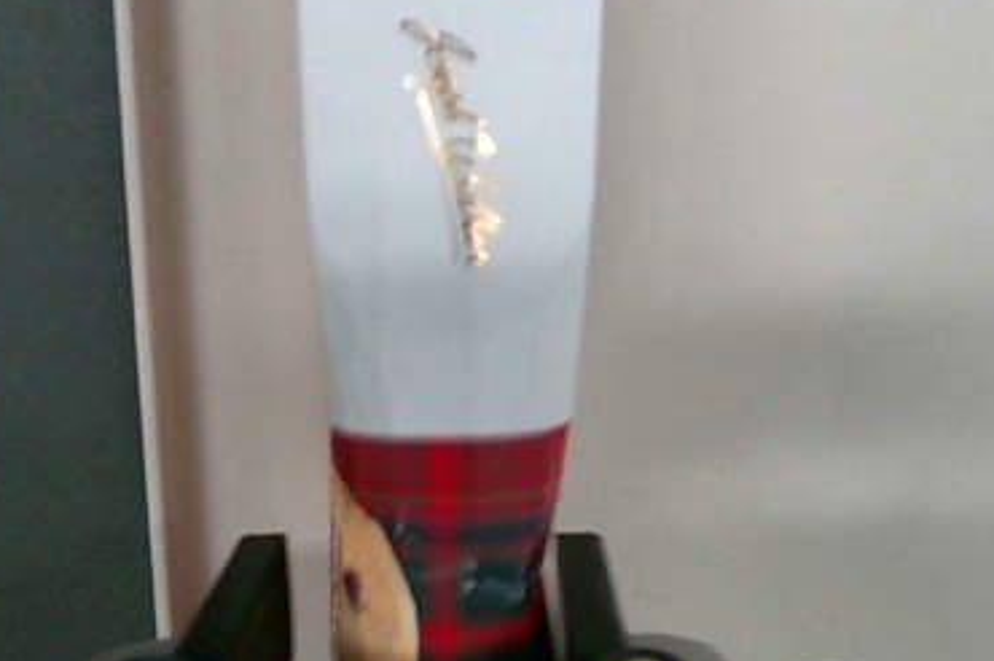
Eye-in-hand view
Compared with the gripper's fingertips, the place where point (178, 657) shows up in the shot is lower.
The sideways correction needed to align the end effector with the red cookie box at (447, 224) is 0.007 meters right.
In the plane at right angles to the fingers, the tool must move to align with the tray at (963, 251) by 0.122 meters right and 0.036 meters up.
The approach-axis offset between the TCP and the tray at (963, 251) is 0.082 meters.
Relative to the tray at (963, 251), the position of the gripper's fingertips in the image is lower.
